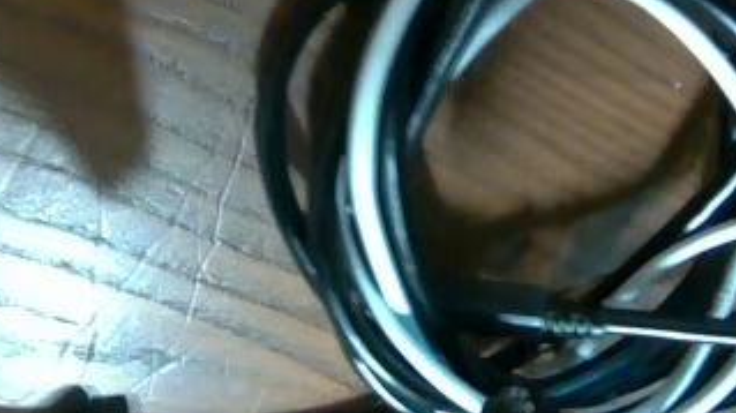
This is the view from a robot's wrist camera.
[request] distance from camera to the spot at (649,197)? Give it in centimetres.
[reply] Depth: 14.3 cm.
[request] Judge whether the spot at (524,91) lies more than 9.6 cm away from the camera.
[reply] Yes
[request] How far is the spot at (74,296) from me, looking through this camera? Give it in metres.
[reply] It's about 0.117 m away.
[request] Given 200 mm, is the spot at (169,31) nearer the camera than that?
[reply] Yes
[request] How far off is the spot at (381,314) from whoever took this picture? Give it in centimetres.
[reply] I'd estimate 11.5 cm.
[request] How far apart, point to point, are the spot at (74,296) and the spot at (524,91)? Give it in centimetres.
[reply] ~7.9 cm
